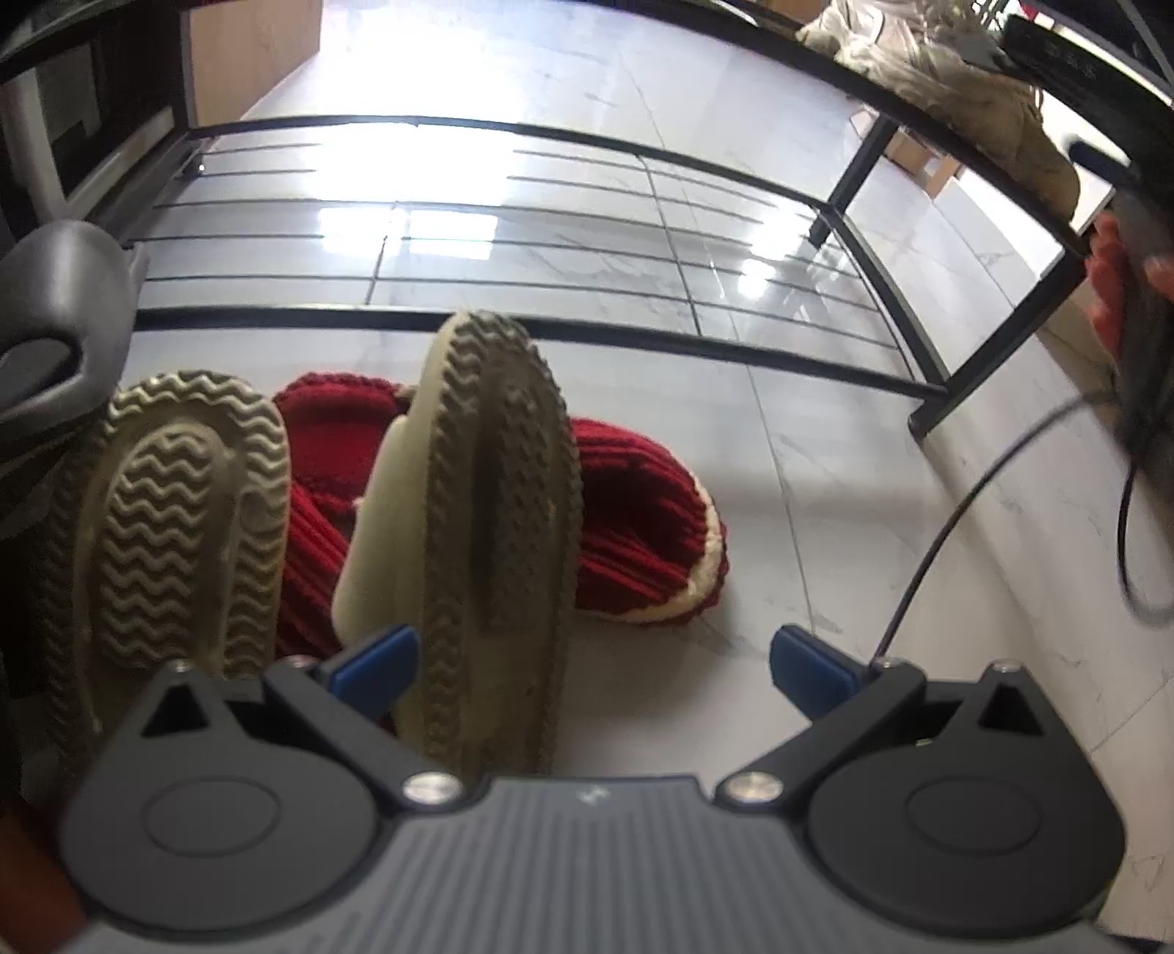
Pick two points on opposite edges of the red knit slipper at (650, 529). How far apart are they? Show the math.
Real size ≈ 9.5 cm
Edge pixels: (649, 439), (653, 623)
Size in pixels = sqrt((653 - 649)^2 + (623 - 439)^2) = 184 px
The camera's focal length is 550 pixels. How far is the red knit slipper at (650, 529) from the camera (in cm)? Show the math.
Distance = focal length * real size / size in pixels = 550 * 9.5 / 184 = 28.4 cm
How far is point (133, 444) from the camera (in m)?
0.15
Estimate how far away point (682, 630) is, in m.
0.29
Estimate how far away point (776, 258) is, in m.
0.52
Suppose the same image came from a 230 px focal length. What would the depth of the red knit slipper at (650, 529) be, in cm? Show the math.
Distance = focal length * real size / size in pixels = 230 * 9.5 / 184 = 11.9 cm
